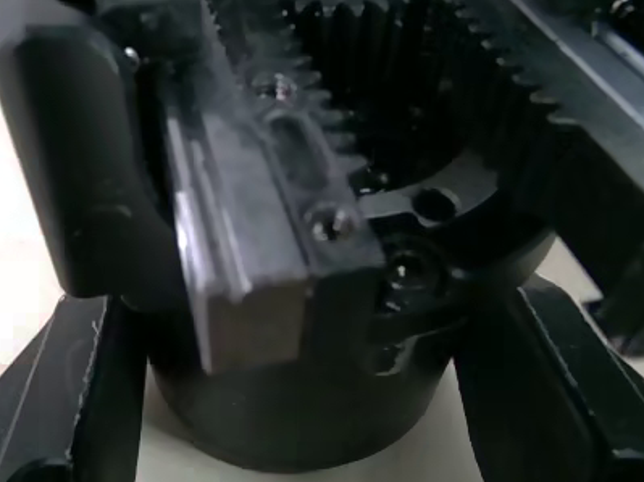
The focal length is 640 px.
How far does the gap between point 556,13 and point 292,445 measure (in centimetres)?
5.7

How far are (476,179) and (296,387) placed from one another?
0.030m

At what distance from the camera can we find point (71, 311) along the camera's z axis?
70 mm

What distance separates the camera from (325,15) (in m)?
0.066

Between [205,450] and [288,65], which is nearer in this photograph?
[288,65]

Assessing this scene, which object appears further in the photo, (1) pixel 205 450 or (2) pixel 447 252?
(1) pixel 205 450

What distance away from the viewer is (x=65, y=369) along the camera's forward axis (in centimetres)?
6.2

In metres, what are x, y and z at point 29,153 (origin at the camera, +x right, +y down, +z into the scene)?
(-0.025, -0.007, 0.051)

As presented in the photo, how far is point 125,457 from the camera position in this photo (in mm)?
71

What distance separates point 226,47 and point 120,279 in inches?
0.93

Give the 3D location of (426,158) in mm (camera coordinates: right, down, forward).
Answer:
(11, -9, 72)

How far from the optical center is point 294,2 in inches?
2.63

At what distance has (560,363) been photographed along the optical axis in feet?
0.223

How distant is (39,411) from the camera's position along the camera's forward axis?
0.058 m

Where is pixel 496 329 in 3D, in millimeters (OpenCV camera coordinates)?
(20, 10, 76)

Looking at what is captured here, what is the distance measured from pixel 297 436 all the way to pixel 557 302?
0.114 ft

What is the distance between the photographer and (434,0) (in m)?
0.065

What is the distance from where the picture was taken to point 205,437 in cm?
8.5

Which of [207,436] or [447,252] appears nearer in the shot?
[447,252]

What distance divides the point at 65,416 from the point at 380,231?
0.114 feet
